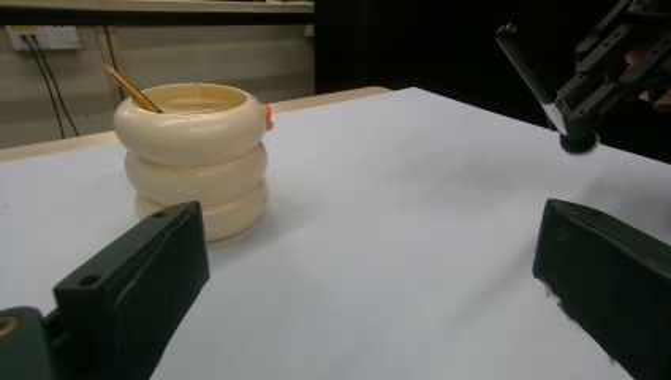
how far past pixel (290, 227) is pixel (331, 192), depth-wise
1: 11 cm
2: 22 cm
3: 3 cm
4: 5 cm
4
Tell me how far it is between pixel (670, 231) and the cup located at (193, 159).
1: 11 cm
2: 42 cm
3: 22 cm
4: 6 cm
2
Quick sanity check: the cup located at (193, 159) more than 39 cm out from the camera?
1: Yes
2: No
2
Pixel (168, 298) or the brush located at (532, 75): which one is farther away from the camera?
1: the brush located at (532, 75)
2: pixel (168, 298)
1
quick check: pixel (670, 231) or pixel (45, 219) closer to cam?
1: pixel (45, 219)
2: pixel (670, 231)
1
